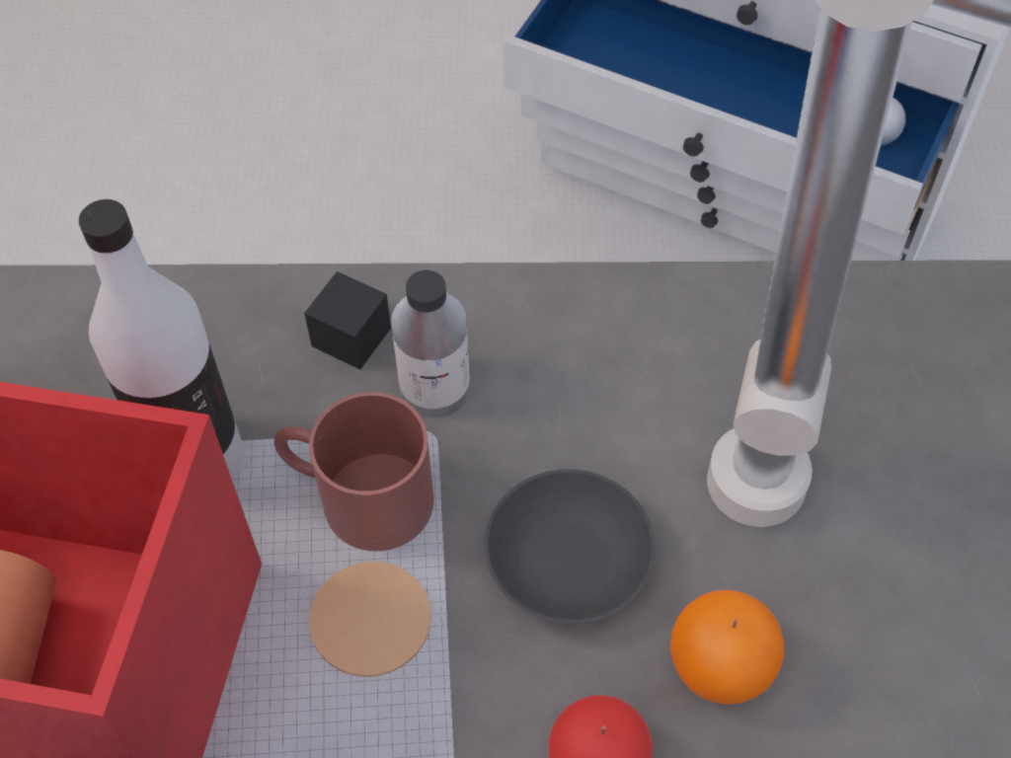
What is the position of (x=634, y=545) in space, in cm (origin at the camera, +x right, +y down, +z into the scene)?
(9.8, 12.7, 106.0)

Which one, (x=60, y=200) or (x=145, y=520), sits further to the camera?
(x=60, y=200)

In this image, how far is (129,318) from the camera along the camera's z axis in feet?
3.019

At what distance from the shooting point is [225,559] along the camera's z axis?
3.178 ft

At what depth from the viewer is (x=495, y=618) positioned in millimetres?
1044

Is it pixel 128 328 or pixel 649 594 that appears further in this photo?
pixel 649 594

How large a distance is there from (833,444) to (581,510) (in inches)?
8.49

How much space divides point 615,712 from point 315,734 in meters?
0.219

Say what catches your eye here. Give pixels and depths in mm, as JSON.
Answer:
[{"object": "bottle", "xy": [151, 331], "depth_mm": 930}, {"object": "cube", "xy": [348, 320], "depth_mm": 1133}]

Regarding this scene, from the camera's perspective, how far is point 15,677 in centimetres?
95.5

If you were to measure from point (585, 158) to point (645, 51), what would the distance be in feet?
0.895

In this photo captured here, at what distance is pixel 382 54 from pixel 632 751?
67.78 inches

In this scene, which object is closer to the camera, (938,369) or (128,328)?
(128,328)

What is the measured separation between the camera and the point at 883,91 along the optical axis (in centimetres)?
71.5

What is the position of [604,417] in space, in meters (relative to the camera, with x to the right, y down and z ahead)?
(0.081, 0.032, 1.138)

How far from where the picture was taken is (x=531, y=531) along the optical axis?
1077 millimetres

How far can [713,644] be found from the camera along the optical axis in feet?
3.141

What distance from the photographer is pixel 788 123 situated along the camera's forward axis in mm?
1885
